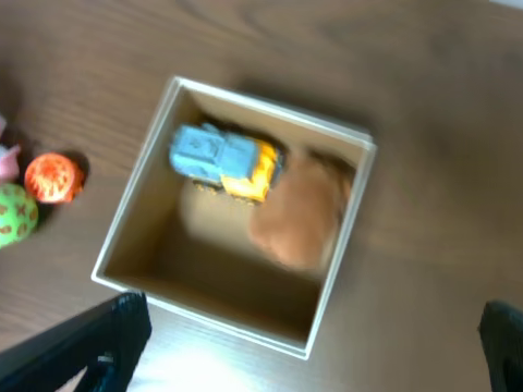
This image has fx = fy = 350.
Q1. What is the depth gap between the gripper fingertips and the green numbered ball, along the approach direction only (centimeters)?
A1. It's 23.3 cm.

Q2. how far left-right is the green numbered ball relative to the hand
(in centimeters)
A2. Around 30.5 cm left.

